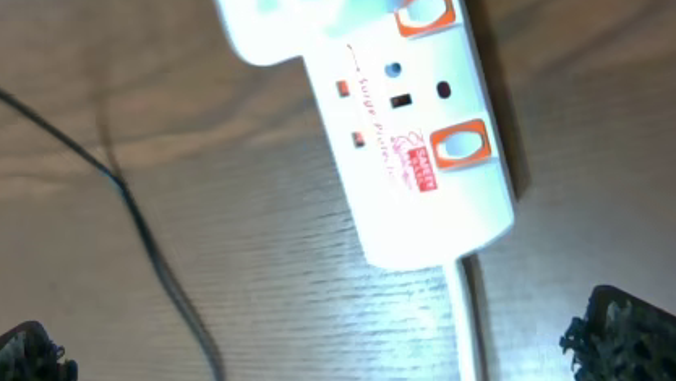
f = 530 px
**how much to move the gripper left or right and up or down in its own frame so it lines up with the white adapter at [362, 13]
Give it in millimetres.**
22 millimetres to the right, 40 millimetres up

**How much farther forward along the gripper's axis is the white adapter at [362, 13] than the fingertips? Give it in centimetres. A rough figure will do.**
12 centimetres

